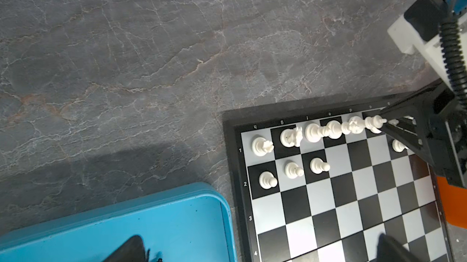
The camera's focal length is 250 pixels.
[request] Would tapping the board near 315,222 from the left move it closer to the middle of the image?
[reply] No.
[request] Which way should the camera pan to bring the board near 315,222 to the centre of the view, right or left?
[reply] Right.
